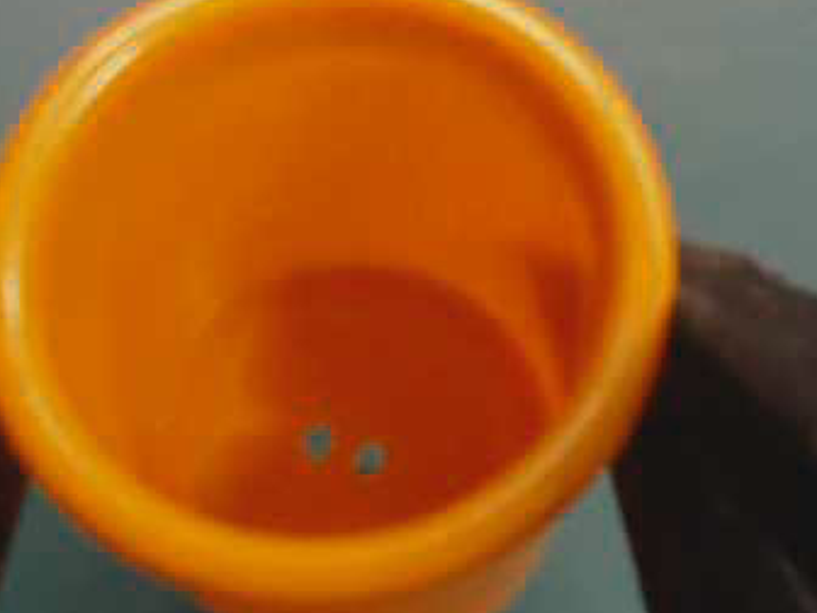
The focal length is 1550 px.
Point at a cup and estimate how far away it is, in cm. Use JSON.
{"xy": [322, 268], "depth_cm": 16.3}
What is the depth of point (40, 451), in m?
0.118
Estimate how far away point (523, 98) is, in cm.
13.8
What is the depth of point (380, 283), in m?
0.163
